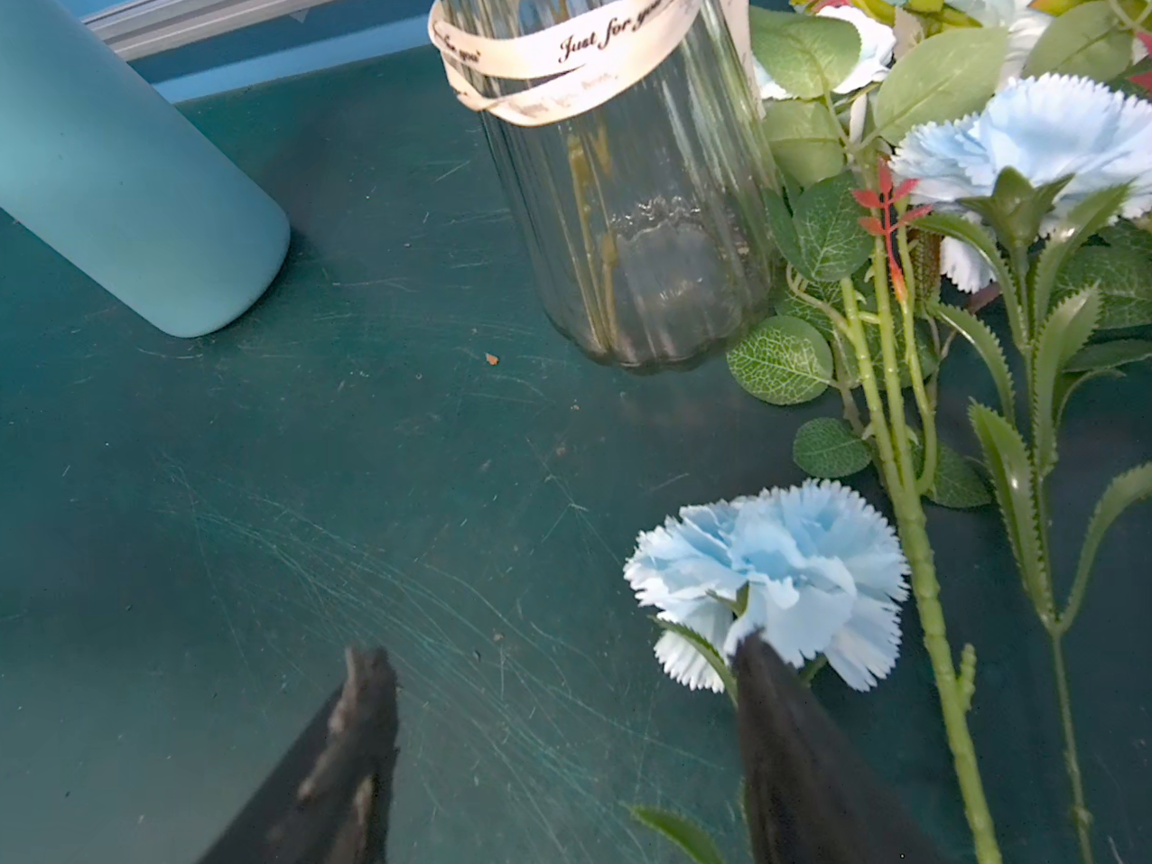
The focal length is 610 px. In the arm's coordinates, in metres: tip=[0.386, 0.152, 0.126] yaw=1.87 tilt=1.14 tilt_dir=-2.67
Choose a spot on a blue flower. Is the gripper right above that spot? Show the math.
Blue flower: at (800, 547)
Where the gripper would land: (683, 764)
Error right in the image: about 0.043 m
Error up in the image: about 0.039 m
Image right, in the arm's axes = (cos(yaw), sin(yaw)) = (cos(1.87), sin(1.87)) = (-0.295, 0.956)
Image up, in the arm's axes = (-sin(yaw), cos(yaw)) = (-0.956, -0.295)
Move = error right * image right + error up * image up = 0.043 * (-0.295, 0.956) + 0.039 * (-0.956, -0.295) = (-0.050, 0.030) m
Goal = tip + move = (0.386, 0.152) + (-0.050, 0.030) = (0.336, 0.182) m
Distance to move = sqrt((-0.050)^2 + 0.030^2) = 0.058 m
Lined up (within 0.02 m)? 0.058 >= 0.02, so no
